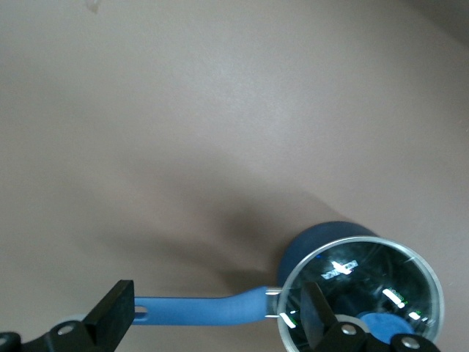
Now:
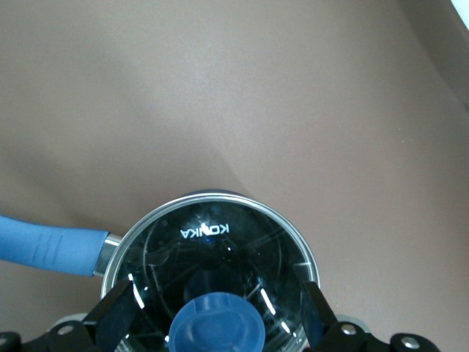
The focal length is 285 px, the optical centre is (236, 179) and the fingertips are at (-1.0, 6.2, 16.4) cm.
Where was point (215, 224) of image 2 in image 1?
[345, 262]
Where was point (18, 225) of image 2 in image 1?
[215, 302]
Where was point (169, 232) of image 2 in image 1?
[313, 277]
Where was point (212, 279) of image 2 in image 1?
[352, 299]
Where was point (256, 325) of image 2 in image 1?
[405, 328]
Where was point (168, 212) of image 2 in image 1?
[306, 263]
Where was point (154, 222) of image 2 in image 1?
[299, 273]
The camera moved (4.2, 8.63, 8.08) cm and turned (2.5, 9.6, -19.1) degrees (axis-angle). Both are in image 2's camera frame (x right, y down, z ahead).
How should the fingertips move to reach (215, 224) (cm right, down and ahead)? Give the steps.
In image 1: (345, 262)
Lens distortion: small
With the camera's turn undone = (345, 262) rotated by (-2.5, -9.6, 19.1) degrees = (261, 295)
Parallax in y = 295 - 224 = 71 px
Pixels from centre = 295 - 179 = 116 px
Depth = (focal length * move down - pixels from centre * move ahead) / parallax = (285 * 8.63 - 116 * 8.08) / 71 = (2459.55 - 937.28) / 71 = 1522.27 / 71 = 21.4 cm
Right of the camera = (x - centre x) * depth / focal length = (215 - 236) * 21.4 / 285 = -1.6 cm
Down from the camera = (y - centre y) * depth / focal length = (224 - 179) * 21.4 / 285 = 3.4 cm
From the fingertips = (right, down, depth) - fingertips = (-1.6, 3.4, 21.4) - (-1.0, 6.2, 16.4) = (-0.6, -2.8, 5.0) cm
Is that point where the fingertips would close? no
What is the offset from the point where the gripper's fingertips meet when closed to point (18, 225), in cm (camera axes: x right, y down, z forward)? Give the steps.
In image 1: (215, 302)
Lens distortion: small
With the camera's turn undone = (215, 302) rotated by (-2.5, -9.6, 19.1) degrees = (122, 299)
Parallax in x = 122 - 18 = 104 px
Pixels from centre = 122 - 236 = -114 px
Depth = (focal length * move right - pixels from centre * move ahead) / parallax = (285 * 4.2 - (-114) * 8.08) / 104 = (1197 - (-921.12)) / 104 = 2118.12 / 104 = 20.4 cm
Right of the camera ≈ -15.8 cm
Down from the camera ≈ 3.4 cm
From the fingertips = (right, down, depth) - fingertips = (-15.8, 3.4, 20.4) - (-1.0, 6.2, 16.4) = (-14.8, -2.8, 4.0) cm
Is that point where the fingertips would close? no
